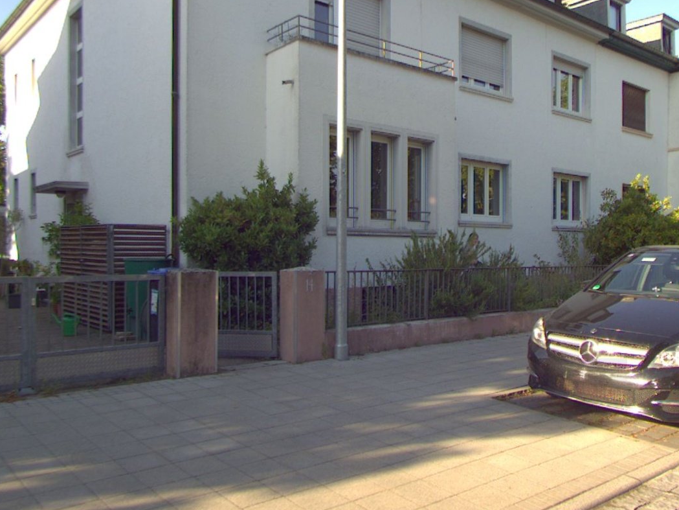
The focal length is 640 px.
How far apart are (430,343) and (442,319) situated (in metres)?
0.58

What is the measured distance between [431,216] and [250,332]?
554 cm

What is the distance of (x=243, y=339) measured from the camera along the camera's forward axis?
8267 millimetres

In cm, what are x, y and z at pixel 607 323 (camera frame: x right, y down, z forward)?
(233, 57, 557)

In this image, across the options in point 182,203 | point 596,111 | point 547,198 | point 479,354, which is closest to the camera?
point 479,354

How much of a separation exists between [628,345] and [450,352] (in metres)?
3.35

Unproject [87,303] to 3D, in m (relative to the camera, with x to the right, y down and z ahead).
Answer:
(-4.90, 0.90, 12.54)

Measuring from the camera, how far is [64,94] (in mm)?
15295

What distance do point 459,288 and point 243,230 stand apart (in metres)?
3.49

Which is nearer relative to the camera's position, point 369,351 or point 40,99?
point 369,351

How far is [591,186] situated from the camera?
1826 centimetres

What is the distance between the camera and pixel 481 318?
10.3 m

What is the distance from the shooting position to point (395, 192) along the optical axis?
1208cm

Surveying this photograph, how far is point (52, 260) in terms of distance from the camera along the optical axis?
12.9m

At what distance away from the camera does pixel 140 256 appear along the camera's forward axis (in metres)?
10.3

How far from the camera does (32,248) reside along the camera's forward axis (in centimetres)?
1763

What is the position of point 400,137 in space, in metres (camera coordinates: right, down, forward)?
(1.15, -2.11, 11.99)

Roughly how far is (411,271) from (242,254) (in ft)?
8.83

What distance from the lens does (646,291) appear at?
627 centimetres

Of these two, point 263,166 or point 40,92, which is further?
point 40,92

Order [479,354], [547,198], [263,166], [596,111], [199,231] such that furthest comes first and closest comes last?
[596,111]
[547,198]
[263,166]
[199,231]
[479,354]

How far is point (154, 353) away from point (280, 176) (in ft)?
15.1

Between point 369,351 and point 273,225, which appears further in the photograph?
point 273,225
